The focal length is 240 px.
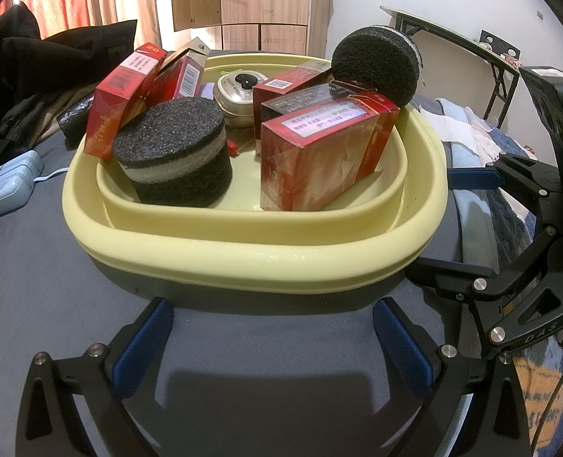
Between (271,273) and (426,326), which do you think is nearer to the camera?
(271,273)

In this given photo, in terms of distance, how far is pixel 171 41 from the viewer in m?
1.429

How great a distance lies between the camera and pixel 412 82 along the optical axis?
12.2 cm

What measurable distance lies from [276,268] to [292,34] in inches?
69.97

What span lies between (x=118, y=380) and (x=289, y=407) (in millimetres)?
81

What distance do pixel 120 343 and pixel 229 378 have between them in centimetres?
5.8

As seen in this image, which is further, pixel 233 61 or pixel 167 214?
pixel 233 61

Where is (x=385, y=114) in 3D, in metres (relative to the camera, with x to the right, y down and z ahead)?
(0.063, -0.068, 0.120)

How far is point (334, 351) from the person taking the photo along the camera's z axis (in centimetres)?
11.1

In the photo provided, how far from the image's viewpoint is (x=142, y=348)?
0.253 ft

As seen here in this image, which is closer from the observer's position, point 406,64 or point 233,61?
point 406,64

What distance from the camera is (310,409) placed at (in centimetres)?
9.3

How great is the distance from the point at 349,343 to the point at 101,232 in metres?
0.135

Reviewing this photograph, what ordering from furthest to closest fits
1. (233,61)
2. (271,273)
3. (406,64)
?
(233,61) > (406,64) > (271,273)

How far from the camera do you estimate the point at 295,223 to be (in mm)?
96

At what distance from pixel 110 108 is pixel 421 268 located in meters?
0.209

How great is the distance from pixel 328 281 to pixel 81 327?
0.496ft

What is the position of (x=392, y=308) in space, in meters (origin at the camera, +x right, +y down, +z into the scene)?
(0.058, 0.041, 0.108)

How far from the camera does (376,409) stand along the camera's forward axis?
0.298ft

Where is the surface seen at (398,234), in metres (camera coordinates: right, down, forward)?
(0.048, 0.002, 0.089)

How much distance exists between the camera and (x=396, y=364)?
92 millimetres

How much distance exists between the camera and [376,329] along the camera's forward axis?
117 mm

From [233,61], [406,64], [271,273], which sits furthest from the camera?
[233,61]
